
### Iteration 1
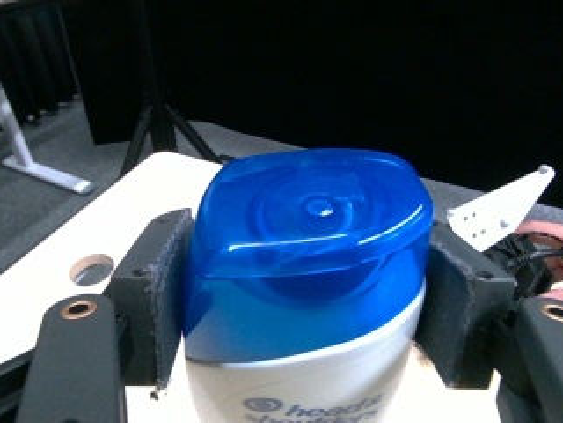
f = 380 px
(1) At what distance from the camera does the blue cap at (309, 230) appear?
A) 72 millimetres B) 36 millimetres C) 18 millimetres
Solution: A) 72 millimetres
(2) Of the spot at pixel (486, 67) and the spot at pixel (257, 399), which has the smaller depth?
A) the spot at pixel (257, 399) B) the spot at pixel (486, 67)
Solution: A) the spot at pixel (257, 399)

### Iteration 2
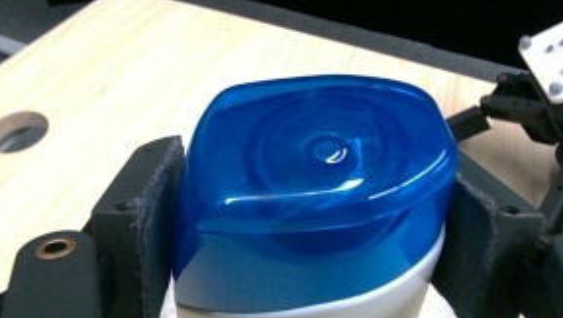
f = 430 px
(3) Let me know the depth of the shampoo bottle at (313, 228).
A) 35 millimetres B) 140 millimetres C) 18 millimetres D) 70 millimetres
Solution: D) 70 millimetres

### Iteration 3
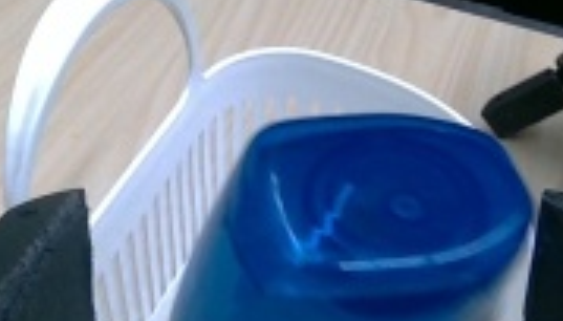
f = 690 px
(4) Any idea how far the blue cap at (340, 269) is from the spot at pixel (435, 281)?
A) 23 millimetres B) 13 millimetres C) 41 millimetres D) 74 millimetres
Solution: B) 13 millimetres
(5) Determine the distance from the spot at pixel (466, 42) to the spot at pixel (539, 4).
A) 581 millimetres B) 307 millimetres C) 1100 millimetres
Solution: C) 1100 millimetres
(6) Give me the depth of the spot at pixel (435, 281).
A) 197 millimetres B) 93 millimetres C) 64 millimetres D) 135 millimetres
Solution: B) 93 millimetres
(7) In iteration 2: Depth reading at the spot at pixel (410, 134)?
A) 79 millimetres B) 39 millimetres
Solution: A) 79 millimetres
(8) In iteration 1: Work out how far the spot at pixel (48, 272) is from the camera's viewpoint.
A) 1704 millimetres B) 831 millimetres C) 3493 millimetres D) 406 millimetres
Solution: D) 406 millimetres
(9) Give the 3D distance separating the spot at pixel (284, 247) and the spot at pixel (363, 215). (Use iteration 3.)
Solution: 12 millimetres
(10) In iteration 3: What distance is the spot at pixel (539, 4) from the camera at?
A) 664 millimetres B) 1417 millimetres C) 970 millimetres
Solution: B) 1417 millimetres
